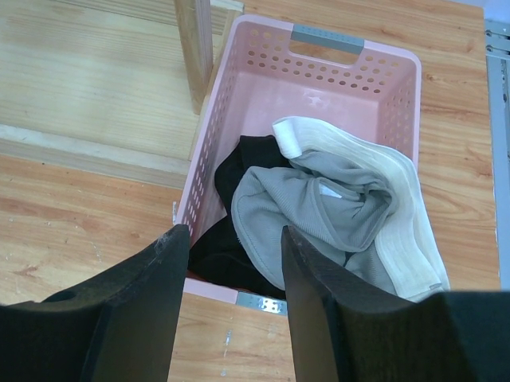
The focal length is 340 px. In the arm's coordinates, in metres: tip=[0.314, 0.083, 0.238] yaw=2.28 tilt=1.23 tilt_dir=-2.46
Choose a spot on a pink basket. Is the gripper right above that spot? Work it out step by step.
Pink basket: pixel (276, 83)
Going straight down, the gripper lands at: (227, 278)
Offset right in the picture ≈ 0.056 m
Offset up in the picture ≈ 0.250 m
Picture right, in the arm's axes = (cos(yaw), sin(yaw)) = (cos(2.28), sin(2.28)) = (-0.651, 0.759)
Picture up, in the arm's axes = (-sin(yaw), cos(yaw)) = (-0.759, -0.651)
Move = offset right × picture right + offset up × picture up = 0.056 × (-0.651, 0.759) + 0.250 × (-0.759, -0.651) = (-0.226, -0.120) m
Goal = tip + move = (0.314, 0.083) + (-0.226, -0.120) = (0.088, -0.037) m
Distance to move = √((-0.226)² + (-0.120)²) = 0.256 m
Lined up (within 0.02 m)? 0.256 ≥ 0.02, so no
